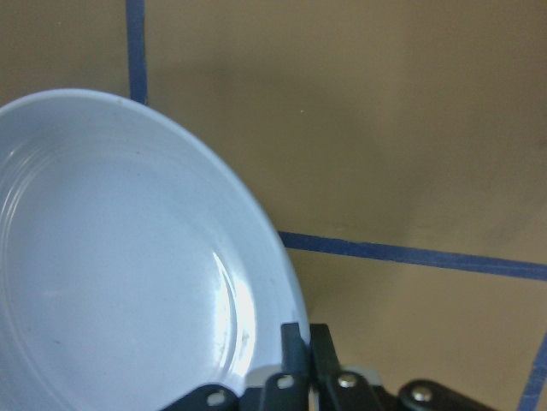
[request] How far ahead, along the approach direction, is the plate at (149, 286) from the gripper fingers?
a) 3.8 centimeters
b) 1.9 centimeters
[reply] a
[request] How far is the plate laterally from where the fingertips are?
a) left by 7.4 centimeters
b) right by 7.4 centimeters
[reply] a
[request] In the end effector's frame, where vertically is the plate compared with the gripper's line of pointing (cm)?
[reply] up by 1.4 centimeters
